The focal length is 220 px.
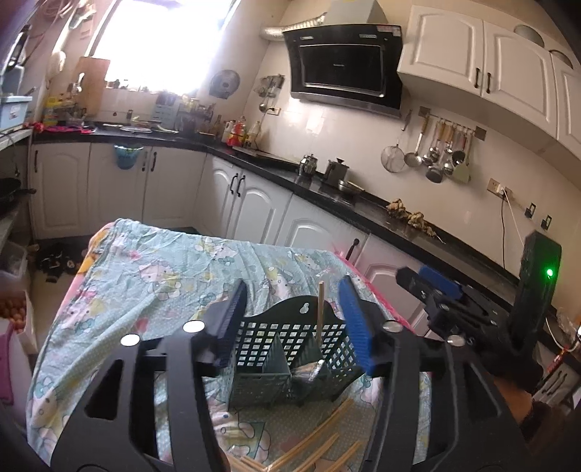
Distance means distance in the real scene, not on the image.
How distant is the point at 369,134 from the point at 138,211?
158.2 cm

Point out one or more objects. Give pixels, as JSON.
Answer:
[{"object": "dark green basket", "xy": [287, 349]}, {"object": "green light", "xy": [549, 272]}]

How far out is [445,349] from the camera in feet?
0.219

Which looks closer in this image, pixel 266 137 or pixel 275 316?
pixel 275 316

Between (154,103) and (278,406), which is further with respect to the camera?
(154,103)

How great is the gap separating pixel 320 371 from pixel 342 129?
1483 mm

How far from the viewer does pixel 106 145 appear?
875 mm

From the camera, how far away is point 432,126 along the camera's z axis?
1.008m

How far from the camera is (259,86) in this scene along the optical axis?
1838 millimetres

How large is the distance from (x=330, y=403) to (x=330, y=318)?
0.503ft

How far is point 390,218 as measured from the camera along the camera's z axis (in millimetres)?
976

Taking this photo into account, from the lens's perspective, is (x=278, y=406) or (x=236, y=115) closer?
(x=278, y=406)

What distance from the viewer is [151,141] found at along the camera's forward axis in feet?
3.574

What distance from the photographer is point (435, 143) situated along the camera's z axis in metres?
1.010

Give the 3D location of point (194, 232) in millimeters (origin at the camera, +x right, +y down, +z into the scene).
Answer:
(-723, 6, 1588)

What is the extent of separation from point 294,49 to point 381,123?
86.5cm

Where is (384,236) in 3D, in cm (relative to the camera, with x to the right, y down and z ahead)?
(32.8, 1.7, 73.1)

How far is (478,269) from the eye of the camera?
2.262 feet
